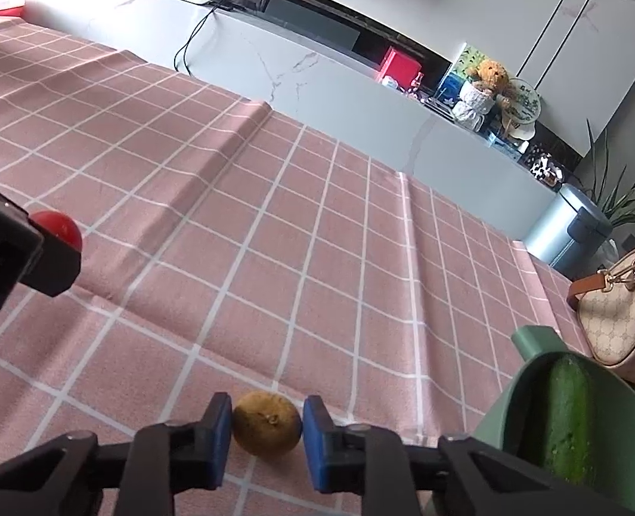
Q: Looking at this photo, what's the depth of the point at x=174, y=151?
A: 30.9 centimeters, roughly.
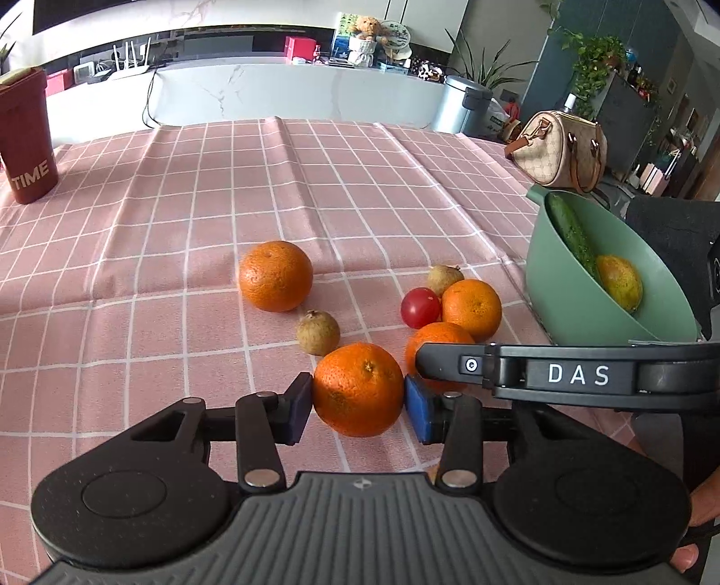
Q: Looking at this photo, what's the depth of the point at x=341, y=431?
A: 13.3 centimeters, roughly.
